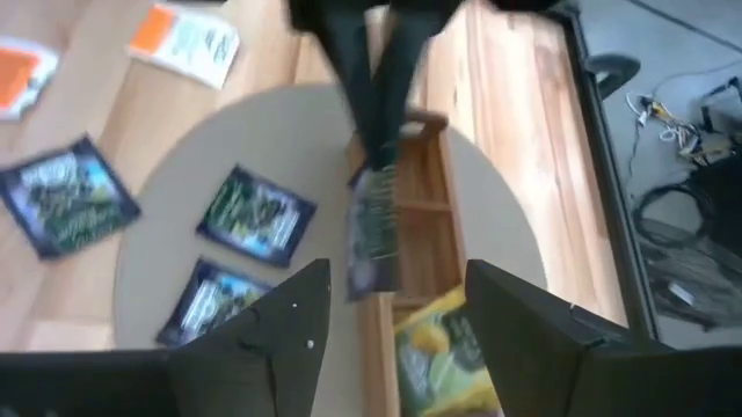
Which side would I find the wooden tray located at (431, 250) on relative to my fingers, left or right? Right.
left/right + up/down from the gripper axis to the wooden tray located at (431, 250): Right: 44 mm, down: 95 mm.
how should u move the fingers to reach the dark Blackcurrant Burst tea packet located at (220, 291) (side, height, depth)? Left: 118 mm, down: 95 mm, forward: 137 mm.
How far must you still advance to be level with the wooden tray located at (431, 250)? About 203 mm.
